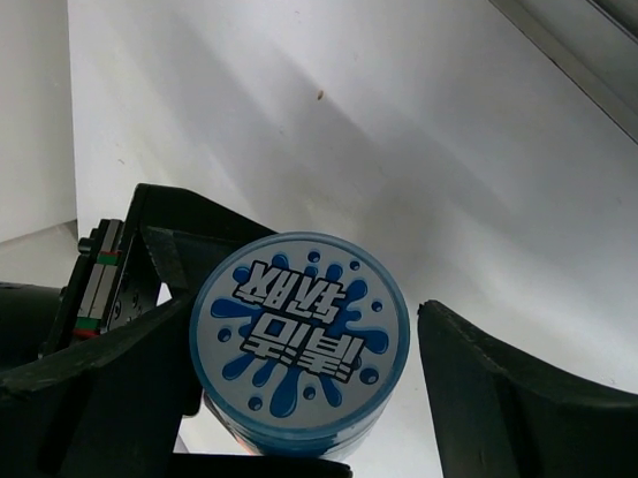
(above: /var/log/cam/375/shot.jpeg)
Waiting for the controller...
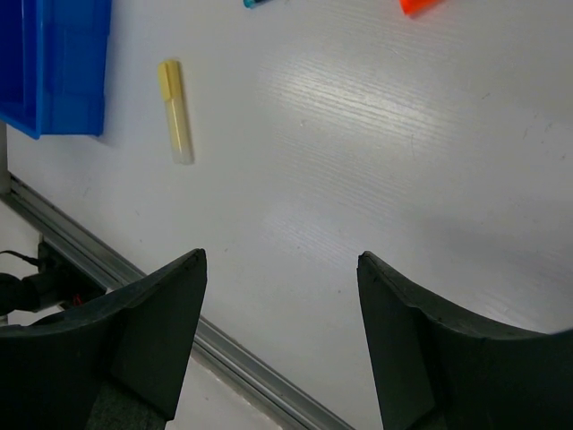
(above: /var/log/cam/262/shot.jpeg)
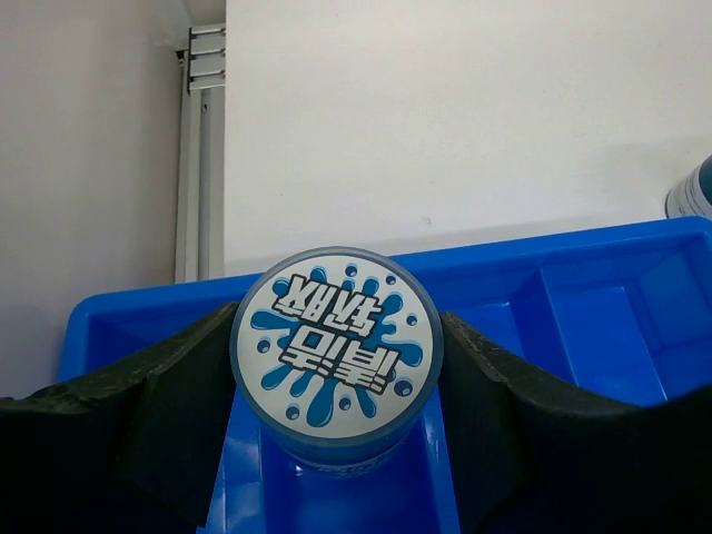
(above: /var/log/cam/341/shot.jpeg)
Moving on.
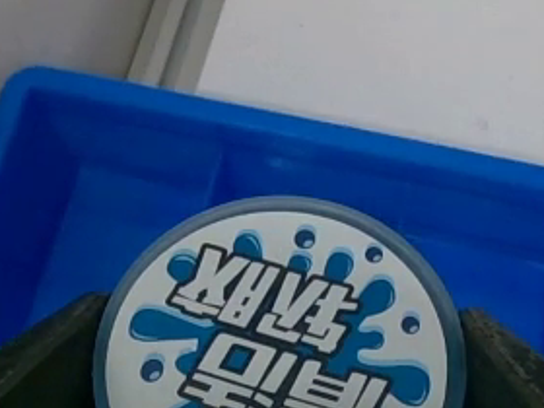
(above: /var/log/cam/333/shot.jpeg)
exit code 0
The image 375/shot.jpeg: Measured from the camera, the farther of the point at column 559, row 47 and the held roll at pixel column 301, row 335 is the point at column 559, row 47.
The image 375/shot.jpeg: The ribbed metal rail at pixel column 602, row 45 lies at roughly 13 cm from the camera.
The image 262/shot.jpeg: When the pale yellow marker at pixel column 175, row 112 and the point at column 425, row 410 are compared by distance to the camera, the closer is the point at column 425, row 410.
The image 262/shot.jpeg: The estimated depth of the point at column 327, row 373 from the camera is 37 cm.
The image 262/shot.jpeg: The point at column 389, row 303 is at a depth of 10 cm.
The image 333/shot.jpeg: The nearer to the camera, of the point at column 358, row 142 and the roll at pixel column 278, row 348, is the roll at pixel column 278, row 348.
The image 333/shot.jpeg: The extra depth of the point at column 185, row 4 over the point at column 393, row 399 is 34 cm.
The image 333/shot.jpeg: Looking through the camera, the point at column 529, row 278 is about 37 cm away.
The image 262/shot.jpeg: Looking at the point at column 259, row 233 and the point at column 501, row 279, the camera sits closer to the point at column 501, row 279.
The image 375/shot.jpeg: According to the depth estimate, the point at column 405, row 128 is 19 cm from the camera.
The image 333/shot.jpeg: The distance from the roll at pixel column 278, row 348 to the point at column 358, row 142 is 19 cm.
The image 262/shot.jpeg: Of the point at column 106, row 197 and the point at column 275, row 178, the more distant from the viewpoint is the point at column 106, row 197.
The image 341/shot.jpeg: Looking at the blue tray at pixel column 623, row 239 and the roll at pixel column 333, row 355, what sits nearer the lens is the roll.
